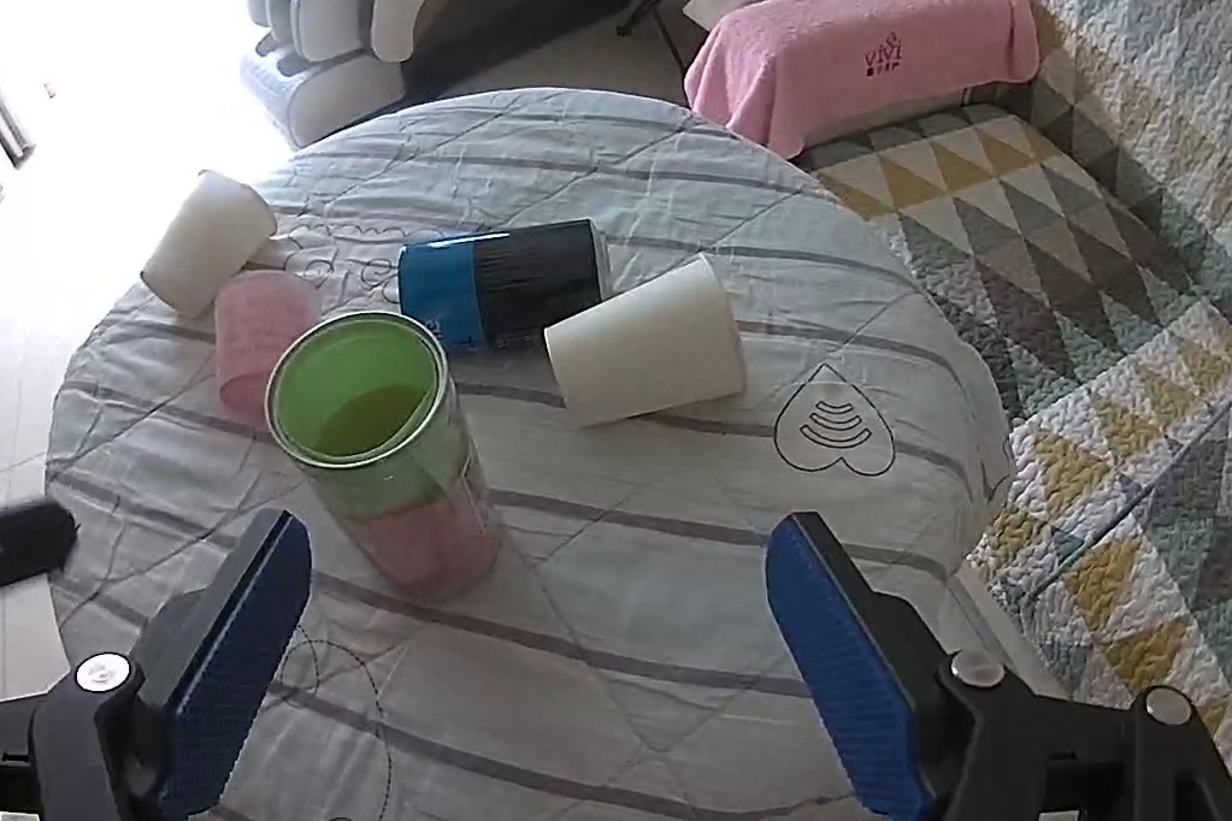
Prompt: Suppose something hits the white cup at (658, 347) on the side opposite the pink cup at (263, 308). Does the white cup at (658, 347) move left or right in the image?
Response: left

Prompt: To set a cup down right next to the pink cup at (263, 308), which side of the image should it go on, left or right?
Response: left

